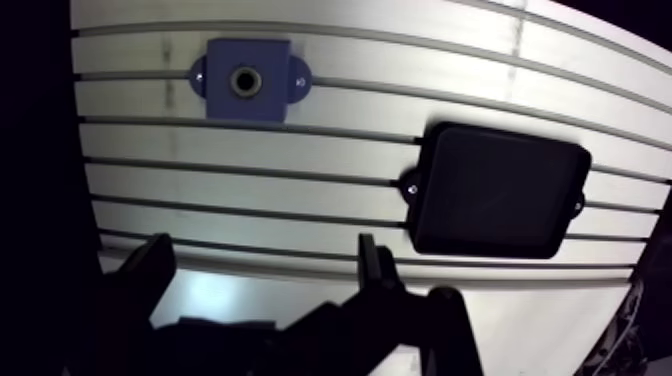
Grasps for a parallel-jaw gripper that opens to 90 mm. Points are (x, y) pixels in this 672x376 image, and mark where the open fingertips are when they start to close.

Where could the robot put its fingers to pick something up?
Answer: [[474, 265], [490, 227]]

